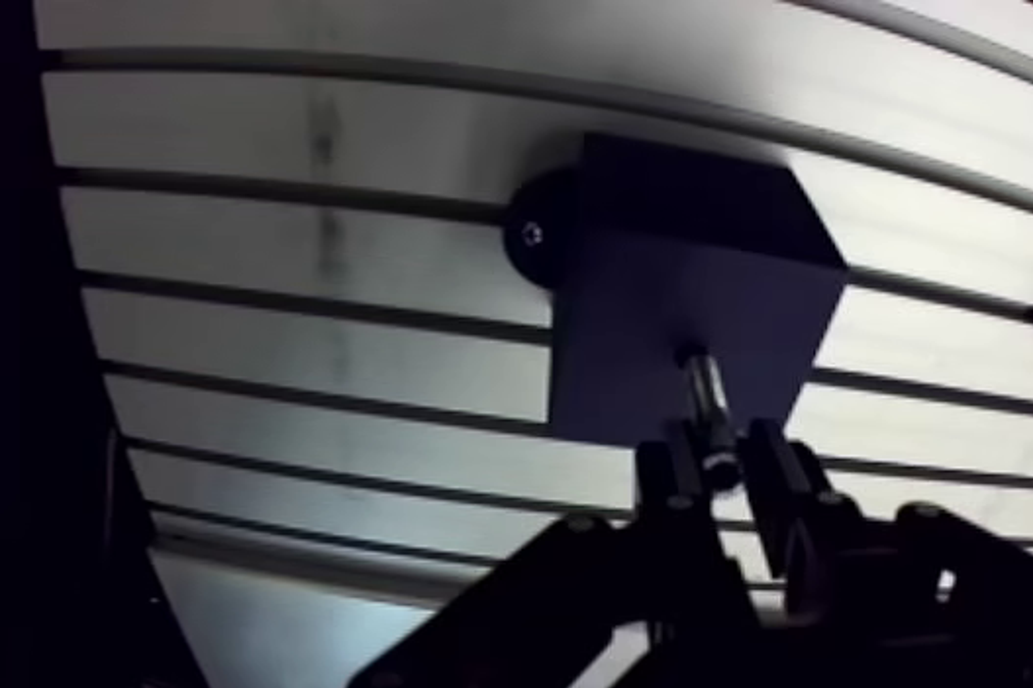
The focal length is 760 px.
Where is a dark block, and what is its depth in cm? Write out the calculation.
Location: (704, 267)
Edge pixels: (561, 282), (824, 329)
Size in the image = sqrt((824 - 561)^2 + (329 - 282)^2) = 267 px
True size ≈ 7.6 cm
Depth = focal length * true size / size in the image = 760 * 7.6 / 267 = 21.6 cm
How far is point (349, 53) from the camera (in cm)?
23.1
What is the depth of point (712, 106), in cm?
24.4
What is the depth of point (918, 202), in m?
0.259
